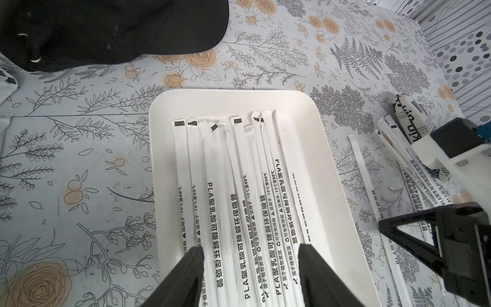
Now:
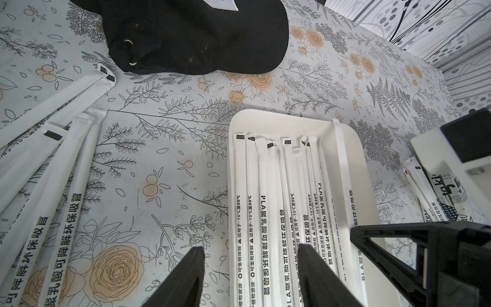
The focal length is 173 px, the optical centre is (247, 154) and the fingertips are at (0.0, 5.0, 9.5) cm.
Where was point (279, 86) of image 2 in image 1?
[226, 62]
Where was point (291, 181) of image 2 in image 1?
[244, 162]
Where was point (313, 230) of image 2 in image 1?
[271, 210]
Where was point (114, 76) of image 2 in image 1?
[14, 77]
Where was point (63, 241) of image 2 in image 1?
out of view
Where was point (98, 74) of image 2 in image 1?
out of view
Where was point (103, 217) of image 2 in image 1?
[16, 236]
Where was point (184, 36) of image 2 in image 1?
[92, 19]
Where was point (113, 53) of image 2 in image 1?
[5, 51]
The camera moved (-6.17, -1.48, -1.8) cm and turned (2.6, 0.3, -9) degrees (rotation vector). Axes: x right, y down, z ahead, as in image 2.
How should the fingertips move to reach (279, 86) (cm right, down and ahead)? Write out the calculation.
Same point in image 1: (226, 62)
Lens distortion: small
With the camera's turn undone = (226, 62) rotated by (-2.6, -0.3, 9) degrees = (239, 70)
Parallax in x = 239 - 279 = -40 px
Pixels from centre = 239 - 247 = -8 px
Depth = (focal length * move right - pixels from centre * move ahead) / parallax = (173 * (-6.17) - (-8) * (-1.8)) / (-40) = (-1067.41 - 14.4) / (-40) = -1081.81 / (-40) = 27.0 cm
Right of the camera ≈ 5.0 cm
Down from the camera ≈ -9.9 cm
From the fingertips = (right, down, depth) - fingertips = (5.0, -9.9, 27.0) - (0.0, 5.0, 9.5) = (5.0, -14.9, 17.5) cm
Between the fingers? no
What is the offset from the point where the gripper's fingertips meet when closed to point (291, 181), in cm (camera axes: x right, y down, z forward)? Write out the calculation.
Same point in image 1: (244, 162)
Lens distortion: small
With the camera's turn undone = (244, 162) rotated by (-2.6, -0.3, 9) degrees = (241, 169)
Parallax in x = 241 - 291 = -50 px
Pixels from centre = 241 - 247 = -6 px
Depth = (focal length * move right - pixels from centre * move ahead) / parallax = (173 * (-6.17) - (-6) * (-1.8)) / (-50) = (-1067.41 - 10.8) / (-50) = -1078.21 / (-50) = 21.6 cm
Right of the camera ≈ 5.5 cm
Down from the camera ≈ 3.2 cm
From the fingertips = (right, down, depth) - fingertips = (5.5, 3.2, 21.6) - (0.0, 5.0, 9.5) = (5.5, -1.8, 12.1) cm
Between the fingers? no
